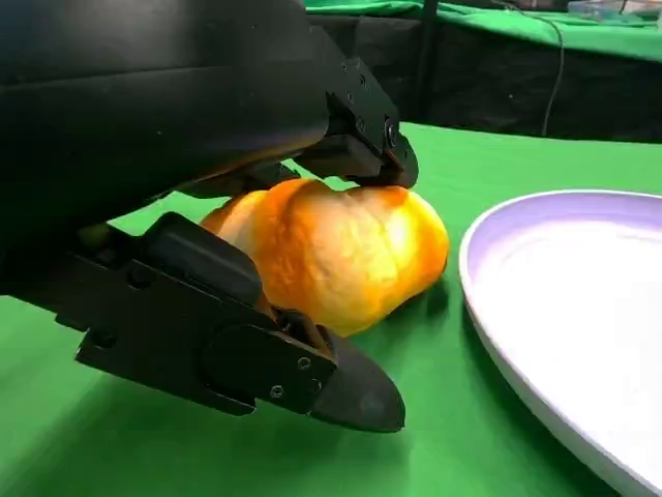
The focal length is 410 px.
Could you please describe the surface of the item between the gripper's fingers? It has a bumpy, lobed surface with golden-orange patches blending into paler cream areas.
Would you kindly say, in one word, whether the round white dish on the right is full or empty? Empty
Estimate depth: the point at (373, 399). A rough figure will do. 0.10 m.
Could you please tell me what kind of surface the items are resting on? A green tabletop or cloth
